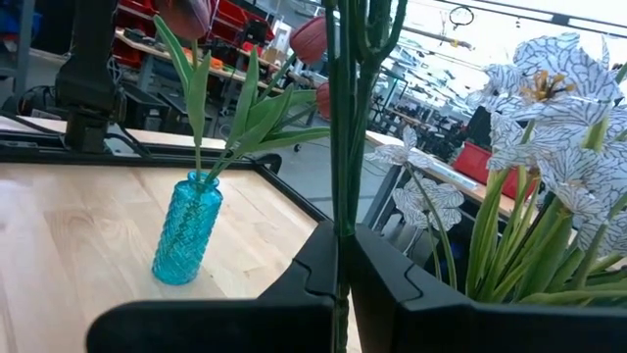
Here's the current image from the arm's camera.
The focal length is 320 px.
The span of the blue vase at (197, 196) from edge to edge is 5.2 centimetres.
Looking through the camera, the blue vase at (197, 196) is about 34.6 centimetres away.
